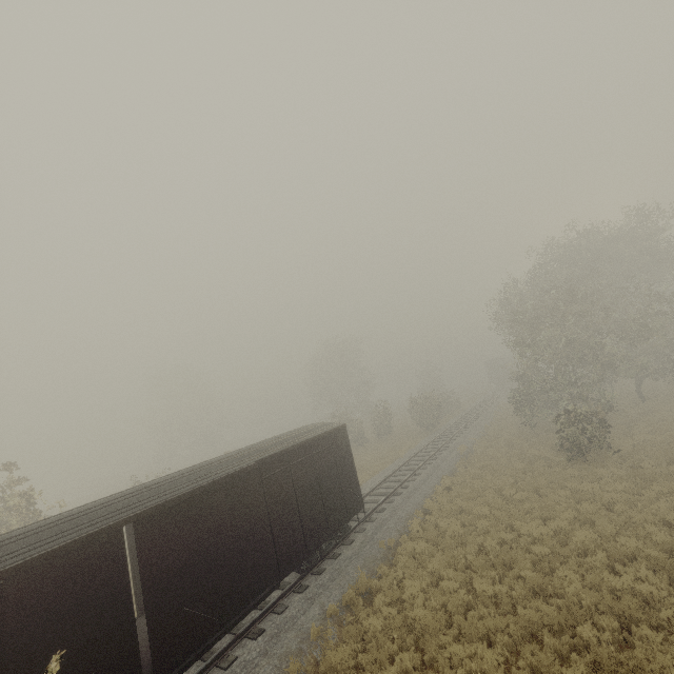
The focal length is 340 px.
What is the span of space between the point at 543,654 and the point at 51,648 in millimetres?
9815

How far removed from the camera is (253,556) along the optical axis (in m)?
9.78

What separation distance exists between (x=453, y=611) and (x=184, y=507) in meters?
7.99

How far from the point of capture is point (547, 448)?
21.4 m

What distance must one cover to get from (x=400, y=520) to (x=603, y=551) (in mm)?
7774

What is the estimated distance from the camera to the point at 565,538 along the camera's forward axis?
39.1 ft

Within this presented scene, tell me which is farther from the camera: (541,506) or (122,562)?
(541,506)

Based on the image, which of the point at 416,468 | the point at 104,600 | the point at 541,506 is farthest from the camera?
the point at 416,468

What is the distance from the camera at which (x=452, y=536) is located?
13.0m

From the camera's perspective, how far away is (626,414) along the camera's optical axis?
24.2 meters

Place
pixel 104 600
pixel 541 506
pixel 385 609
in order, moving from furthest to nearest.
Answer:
pixel 541 506 → pixel 385 609 → pixel 104 600

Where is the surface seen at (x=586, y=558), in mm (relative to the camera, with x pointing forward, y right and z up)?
(10438, 7714, -6866)

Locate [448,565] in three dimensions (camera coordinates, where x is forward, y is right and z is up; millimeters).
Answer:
(11758, 3876, -7955)

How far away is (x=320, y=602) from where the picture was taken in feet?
35.9

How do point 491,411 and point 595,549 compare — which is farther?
point 491,411

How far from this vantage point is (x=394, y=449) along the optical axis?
30188 mm

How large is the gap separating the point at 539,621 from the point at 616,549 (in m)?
4.30

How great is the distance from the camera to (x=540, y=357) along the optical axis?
23.3 meters

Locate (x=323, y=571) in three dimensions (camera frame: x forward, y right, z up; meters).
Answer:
(12.46, -0.49, -8.66)

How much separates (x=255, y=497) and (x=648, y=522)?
13075mm
